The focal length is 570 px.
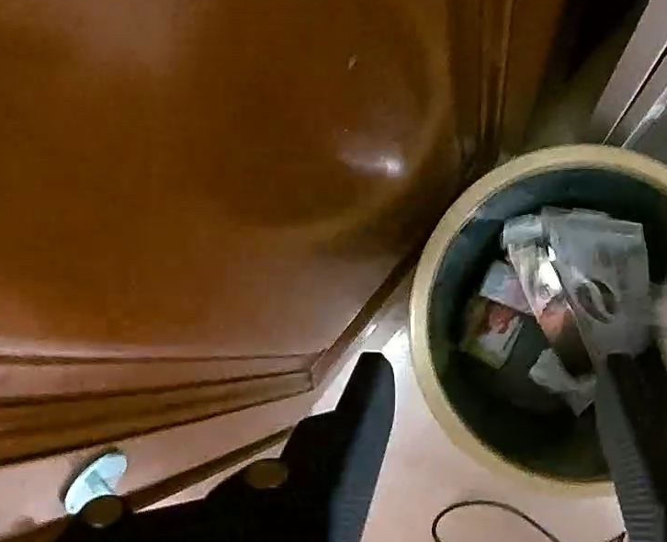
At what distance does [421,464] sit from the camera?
559 mm

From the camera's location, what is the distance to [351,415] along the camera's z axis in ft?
0.330

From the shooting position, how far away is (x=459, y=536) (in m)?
0.539

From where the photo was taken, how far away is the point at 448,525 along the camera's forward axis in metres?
0.543

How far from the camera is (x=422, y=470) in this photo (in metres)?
0.558

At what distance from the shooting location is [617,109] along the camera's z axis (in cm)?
27.7

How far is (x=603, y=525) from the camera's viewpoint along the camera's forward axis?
1.665ft

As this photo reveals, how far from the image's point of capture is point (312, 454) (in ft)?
0.302
